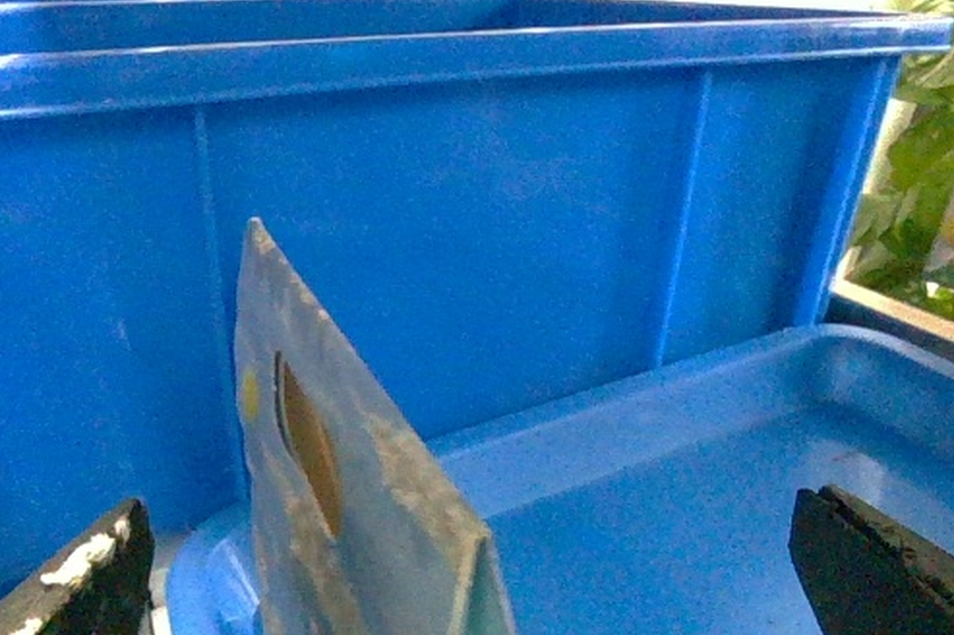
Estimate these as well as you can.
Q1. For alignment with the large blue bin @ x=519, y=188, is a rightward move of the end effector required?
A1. yes

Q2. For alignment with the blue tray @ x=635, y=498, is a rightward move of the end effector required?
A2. yes

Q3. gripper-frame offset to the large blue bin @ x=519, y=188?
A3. right by 1.3 inches, down by 1.2 inches, forward by 8.5 inches

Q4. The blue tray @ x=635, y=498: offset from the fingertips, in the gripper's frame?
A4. right by 3.4 inches, down by 6.1 inches, forward by 7.0 inches

